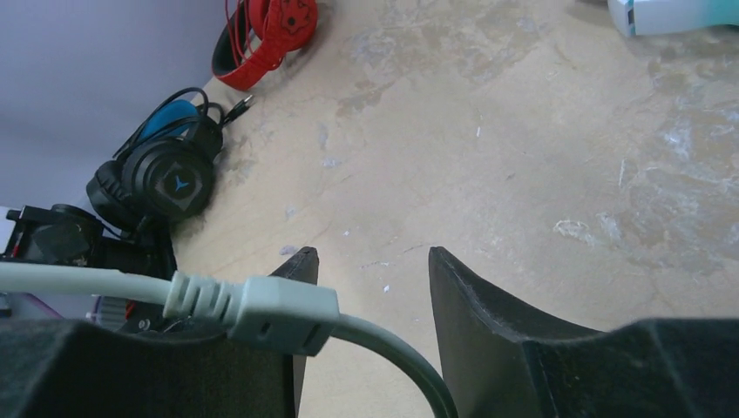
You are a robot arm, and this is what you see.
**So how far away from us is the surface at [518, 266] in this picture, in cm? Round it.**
The surface at [518, 266] appears at a camera distance of 28 centimetres.

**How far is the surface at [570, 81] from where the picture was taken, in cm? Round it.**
Seen from the camera, the surface at [570, 81] lies at a depth of 30 centimetres.

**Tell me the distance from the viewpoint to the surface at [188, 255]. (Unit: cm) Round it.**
The distance between the lens and the surface at [188, 255] is 48 centimetres.

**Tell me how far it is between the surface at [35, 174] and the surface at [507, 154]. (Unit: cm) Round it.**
As the crow flies, the surface at [35, 174] to the surface at [507, 154] is 77 centimetres.

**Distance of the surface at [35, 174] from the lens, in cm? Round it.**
Seen from the camera, the surface at [35, 174] lies at a depth of 64 centimetres.

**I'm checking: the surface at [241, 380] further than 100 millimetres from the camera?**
no

